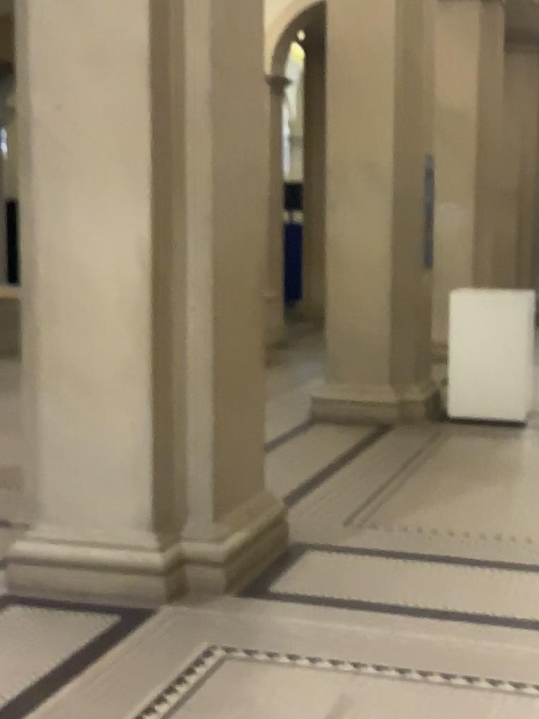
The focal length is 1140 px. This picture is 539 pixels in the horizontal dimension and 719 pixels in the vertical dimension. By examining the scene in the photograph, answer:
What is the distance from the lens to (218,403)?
485 centimetres

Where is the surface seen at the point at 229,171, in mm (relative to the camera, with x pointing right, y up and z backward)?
(-165, 777, -4684)

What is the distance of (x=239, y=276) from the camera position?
4773mm

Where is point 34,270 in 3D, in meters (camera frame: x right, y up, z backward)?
(-0.98, 0.37, -4.82)

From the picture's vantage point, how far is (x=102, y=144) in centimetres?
462

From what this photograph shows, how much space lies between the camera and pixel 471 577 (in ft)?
16.2

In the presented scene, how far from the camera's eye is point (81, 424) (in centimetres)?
482

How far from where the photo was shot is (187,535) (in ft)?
15.9

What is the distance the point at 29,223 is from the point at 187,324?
0.78 meters

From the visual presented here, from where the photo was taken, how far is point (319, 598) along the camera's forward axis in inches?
187

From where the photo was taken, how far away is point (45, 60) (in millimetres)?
4635

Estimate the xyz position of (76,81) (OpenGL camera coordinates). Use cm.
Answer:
(-78, 112, -461)

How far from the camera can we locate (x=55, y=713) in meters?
3.69
